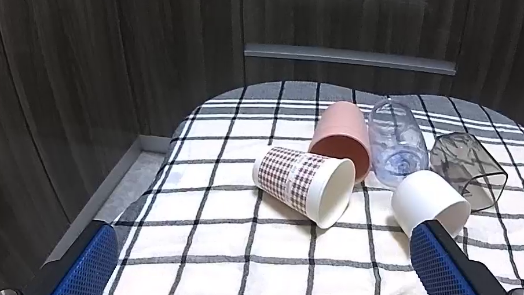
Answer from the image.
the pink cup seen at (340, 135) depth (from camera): 37.6 cm
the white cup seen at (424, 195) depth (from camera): 30.7 cm
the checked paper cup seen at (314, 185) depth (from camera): 32.5 cm
